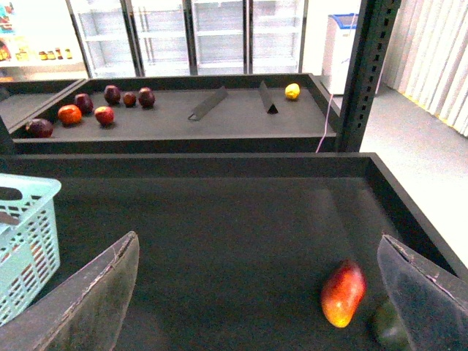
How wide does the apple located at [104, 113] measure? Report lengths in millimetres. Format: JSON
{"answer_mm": 70}
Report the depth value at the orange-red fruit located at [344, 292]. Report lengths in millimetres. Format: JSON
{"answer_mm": 471}
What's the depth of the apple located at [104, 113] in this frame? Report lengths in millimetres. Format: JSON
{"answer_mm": 1171}
